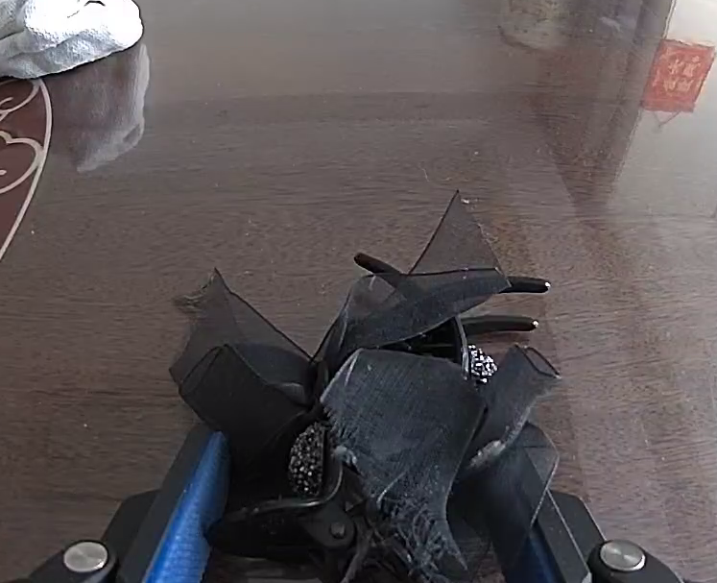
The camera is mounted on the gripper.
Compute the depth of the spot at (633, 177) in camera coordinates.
18.6 centimeters or so.

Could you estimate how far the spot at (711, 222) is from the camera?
Looks like 17.3 centimeters.

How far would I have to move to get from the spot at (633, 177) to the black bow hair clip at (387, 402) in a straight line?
It's about 13.5 centimeters.

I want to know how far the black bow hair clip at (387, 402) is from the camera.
Depth: 10.3 centimeters.

